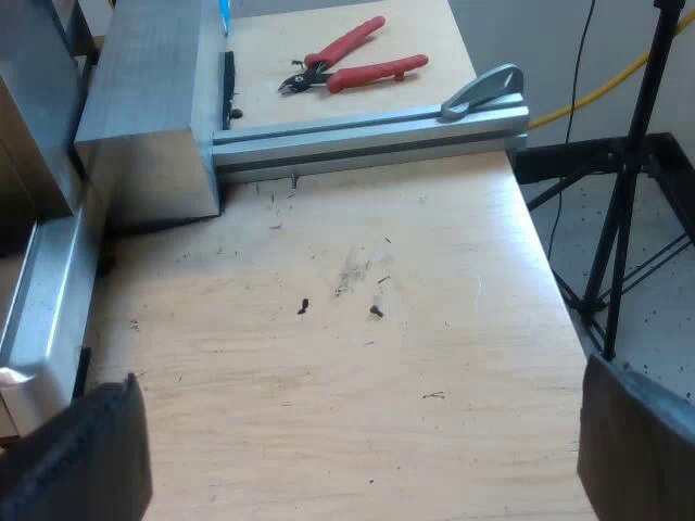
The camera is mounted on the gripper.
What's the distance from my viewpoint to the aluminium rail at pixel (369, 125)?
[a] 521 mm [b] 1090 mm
a
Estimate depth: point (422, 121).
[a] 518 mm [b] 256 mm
a
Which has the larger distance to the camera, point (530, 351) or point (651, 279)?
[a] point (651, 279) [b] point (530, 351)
a
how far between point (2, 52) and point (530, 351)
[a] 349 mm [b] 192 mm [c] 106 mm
a
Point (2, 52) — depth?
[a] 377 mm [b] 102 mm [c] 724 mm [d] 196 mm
a
